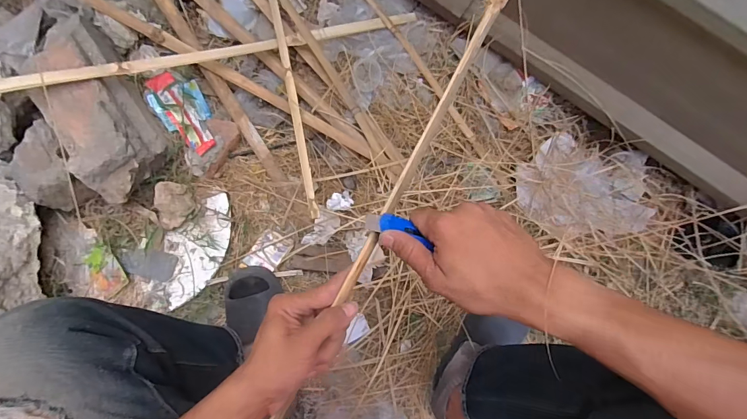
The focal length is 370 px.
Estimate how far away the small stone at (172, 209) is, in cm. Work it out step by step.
Edge pixels: (170, 181), (170, 230)
Real size ≈ 10.5 cm
Size in the image = 230 - 181 = 49 px
Depth = focal length × real size / size in the image = 370 × 10.5 / 49 = 79.3 cm
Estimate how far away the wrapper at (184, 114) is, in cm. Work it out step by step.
Edge pixels: (156, 75), (214, 147)
Real size ≈ 20.1 cm
Size in the image = √((214 - 156)² + (147 - 75)²) = 92 px
Depth = focal length × real size / size in the image = 370 × 20.1 / 92 = 80.8 cm
